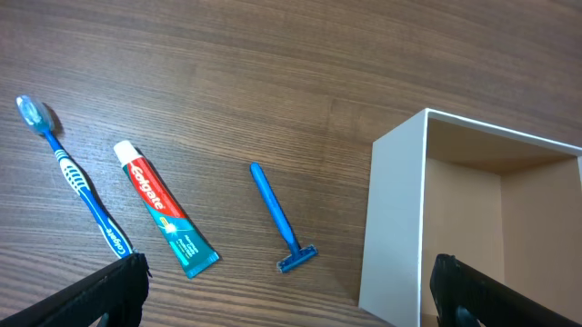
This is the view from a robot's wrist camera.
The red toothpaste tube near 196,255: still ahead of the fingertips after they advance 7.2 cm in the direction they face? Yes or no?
Yes
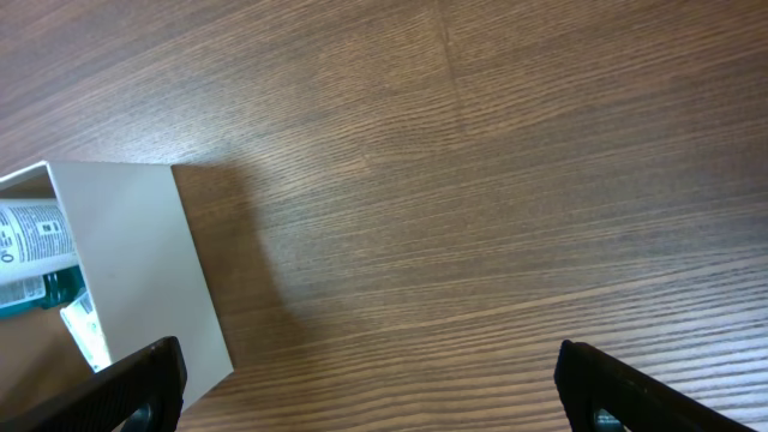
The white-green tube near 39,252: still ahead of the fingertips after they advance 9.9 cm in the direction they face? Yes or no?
Yes
